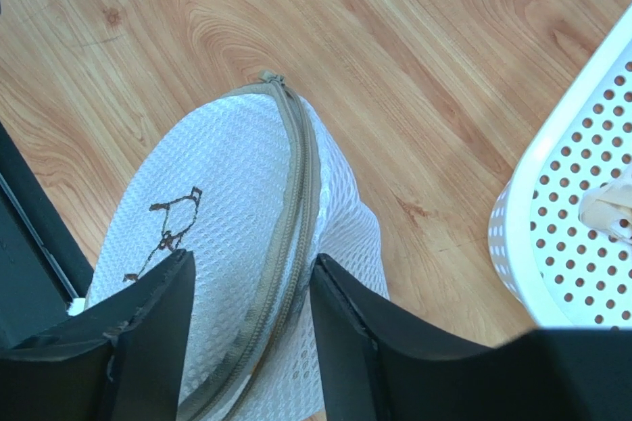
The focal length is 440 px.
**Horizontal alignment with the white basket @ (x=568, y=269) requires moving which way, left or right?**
right

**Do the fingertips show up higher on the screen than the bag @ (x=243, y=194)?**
no

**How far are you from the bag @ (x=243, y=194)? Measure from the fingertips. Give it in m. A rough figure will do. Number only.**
0.04

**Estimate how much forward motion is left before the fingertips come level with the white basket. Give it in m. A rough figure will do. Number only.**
0.06

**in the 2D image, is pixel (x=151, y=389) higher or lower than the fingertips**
lower

